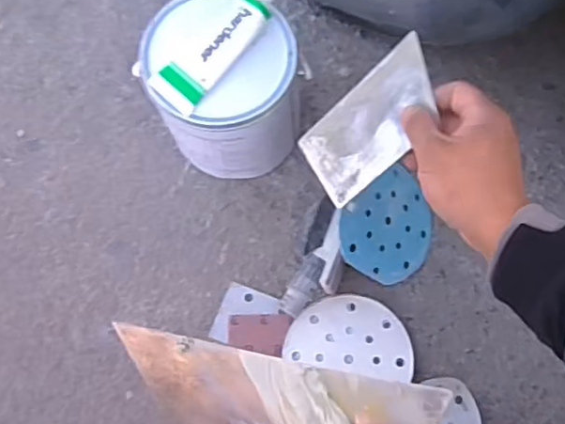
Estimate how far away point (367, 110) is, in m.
0.49
